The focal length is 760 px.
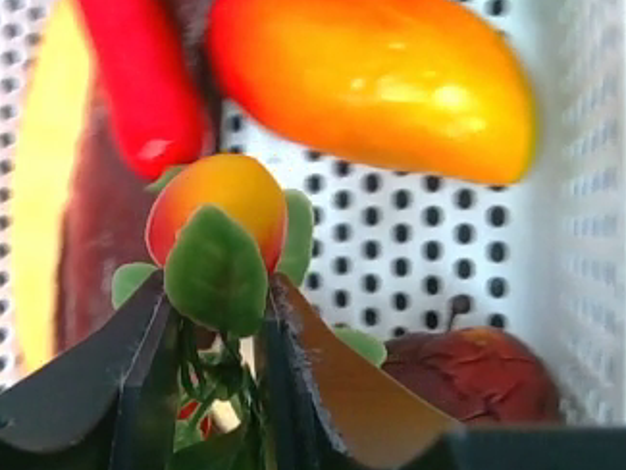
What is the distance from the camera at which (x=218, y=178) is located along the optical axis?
0.439 ft

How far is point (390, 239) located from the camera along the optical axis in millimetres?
268

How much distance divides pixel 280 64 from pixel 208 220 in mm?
121

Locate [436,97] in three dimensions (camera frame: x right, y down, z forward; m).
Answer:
(0.034, -0.039, 0.216)

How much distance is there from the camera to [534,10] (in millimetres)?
255

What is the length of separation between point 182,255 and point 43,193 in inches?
7.05

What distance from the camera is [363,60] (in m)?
0.220

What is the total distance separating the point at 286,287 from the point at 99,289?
155mm

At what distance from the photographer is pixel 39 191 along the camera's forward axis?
0.277 metres

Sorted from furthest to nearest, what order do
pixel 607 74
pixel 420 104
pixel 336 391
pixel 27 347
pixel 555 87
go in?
pixel 27 347 → pixel 555 87 → pixel 420 104 → pixel 607 74 → pixel 336 391

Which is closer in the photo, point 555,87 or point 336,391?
point 336,391

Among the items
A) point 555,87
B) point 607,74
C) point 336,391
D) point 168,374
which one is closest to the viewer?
point 336,391

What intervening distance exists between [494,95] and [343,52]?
0.044m

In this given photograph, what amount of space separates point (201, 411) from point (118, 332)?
0.106 ft

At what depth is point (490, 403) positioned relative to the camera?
20.8 cm

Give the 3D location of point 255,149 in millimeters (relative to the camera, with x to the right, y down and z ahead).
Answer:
(-22, -32, 280)

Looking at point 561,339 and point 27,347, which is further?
point 27,347

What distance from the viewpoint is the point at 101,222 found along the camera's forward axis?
266 mm

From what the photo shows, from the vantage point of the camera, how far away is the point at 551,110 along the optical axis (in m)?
0.244

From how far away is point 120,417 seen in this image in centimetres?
7.7

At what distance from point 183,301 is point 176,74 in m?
0.133

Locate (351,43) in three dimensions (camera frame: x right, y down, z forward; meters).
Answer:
(0.011, -0.056, 0.221)
